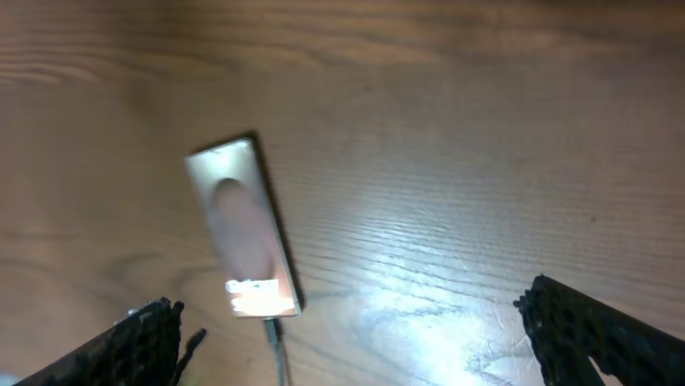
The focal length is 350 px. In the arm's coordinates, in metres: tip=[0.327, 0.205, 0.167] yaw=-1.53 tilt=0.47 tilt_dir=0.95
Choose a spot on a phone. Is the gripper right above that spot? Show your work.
Phone: pixel (225, 167)
Where the gripper would land: (429, 207)
Error right in the picture ≈ -0.173 m
Error up in the picture ≈ 0.024 m
Picture right, in the arm's axes = (cos(yaw), sin(yaw)) = (cos(-1.53), sin(-1.53)) = (0.041, -0.999)
Picture up, in the arm's axes = (-sin(yaw), cos(yaw)) = (0.999, 0.041)
Move = error right · picture right + error up · picture up = -0.173 · (0.041, -0.999) + 0.024 · (0.999, 0.041) = (0.017, 0.174) m
Goal = tip + move = (0.327, 0.205) + (0.017, 0.174) = (0.344, 0.379) m
Distance to move = √(0.017² + 0.174²) = 0.175 m
Lined up (within 0.02 m)? 0.175 ≥ 0.02, so no
